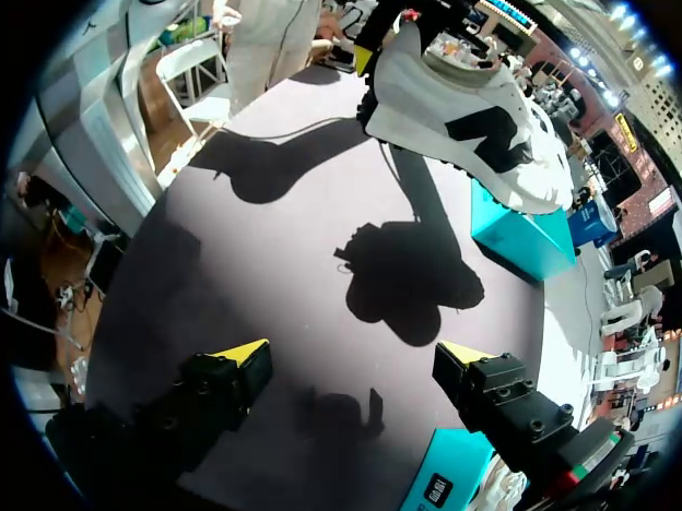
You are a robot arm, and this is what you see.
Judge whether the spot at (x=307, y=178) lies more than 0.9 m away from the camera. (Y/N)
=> N.
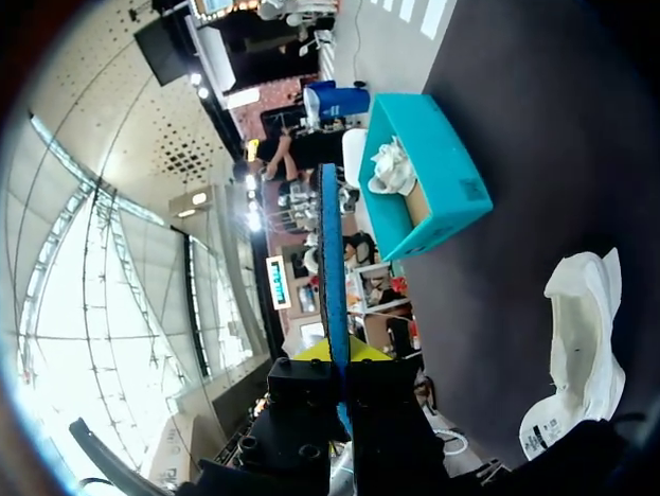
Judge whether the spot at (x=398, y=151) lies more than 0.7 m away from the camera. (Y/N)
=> N.
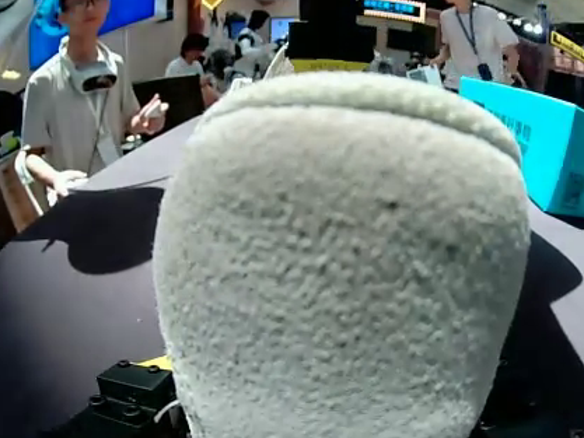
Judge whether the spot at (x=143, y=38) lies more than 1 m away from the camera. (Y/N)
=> Y.
